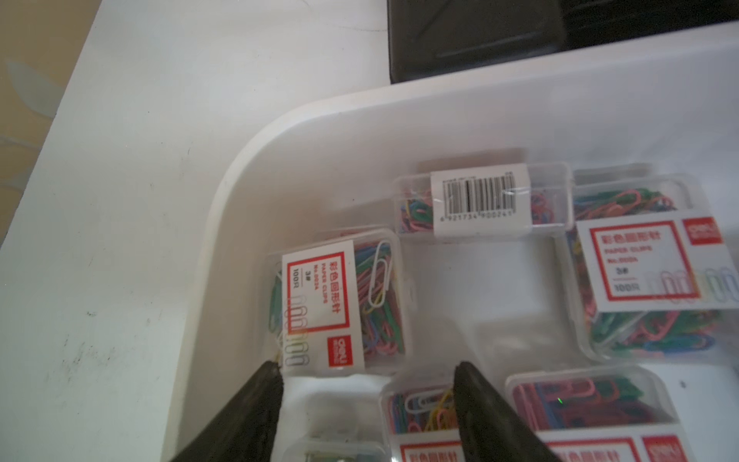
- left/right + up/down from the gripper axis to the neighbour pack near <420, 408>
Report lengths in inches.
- It's 0.9 in to the right and 1.2 in down in the gripper's frame.
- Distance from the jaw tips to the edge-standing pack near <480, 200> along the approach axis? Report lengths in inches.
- About 1.2 in along the axis.
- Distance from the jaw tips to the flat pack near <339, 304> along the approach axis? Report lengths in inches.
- About 0.7 in along the axis.
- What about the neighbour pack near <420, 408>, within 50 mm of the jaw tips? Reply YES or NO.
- YES
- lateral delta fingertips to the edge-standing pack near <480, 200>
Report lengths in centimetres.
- Best guess: 4.3 cm to the right.
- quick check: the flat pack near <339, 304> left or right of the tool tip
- Easy: left.
